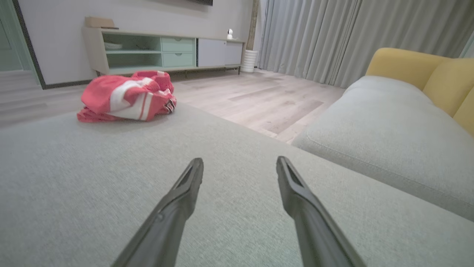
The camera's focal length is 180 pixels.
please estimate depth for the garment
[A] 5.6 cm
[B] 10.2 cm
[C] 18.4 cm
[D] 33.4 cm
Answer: D
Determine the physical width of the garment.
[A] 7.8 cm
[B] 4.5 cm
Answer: A
